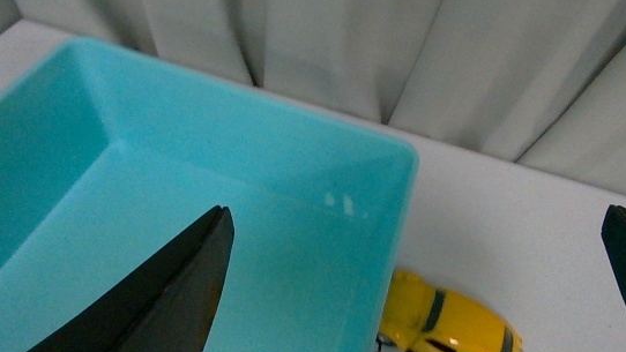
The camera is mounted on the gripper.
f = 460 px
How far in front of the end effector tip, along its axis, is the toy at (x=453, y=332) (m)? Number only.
0.102

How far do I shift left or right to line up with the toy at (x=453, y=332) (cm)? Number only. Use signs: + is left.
-4.4

